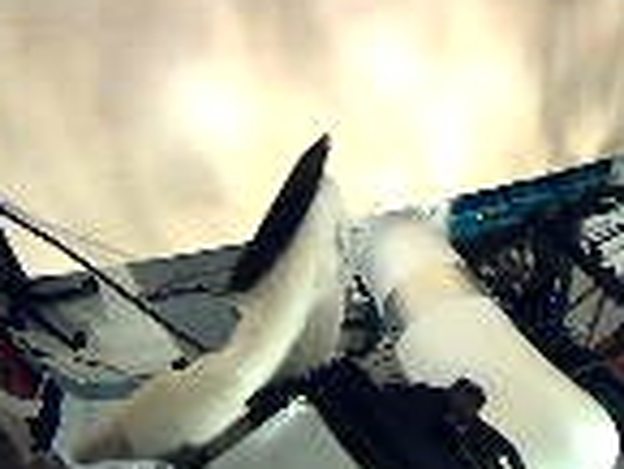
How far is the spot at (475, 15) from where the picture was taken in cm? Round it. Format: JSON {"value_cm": 21}
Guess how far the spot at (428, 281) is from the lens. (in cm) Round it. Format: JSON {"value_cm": 26}
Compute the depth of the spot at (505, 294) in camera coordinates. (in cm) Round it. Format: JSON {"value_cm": 61}
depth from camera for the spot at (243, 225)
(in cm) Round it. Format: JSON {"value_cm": 31}
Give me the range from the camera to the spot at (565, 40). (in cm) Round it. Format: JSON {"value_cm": 22}
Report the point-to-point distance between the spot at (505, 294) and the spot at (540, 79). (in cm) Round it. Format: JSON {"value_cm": 50}
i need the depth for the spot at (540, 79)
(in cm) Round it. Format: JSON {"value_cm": 24}
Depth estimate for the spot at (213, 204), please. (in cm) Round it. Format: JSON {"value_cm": 30}
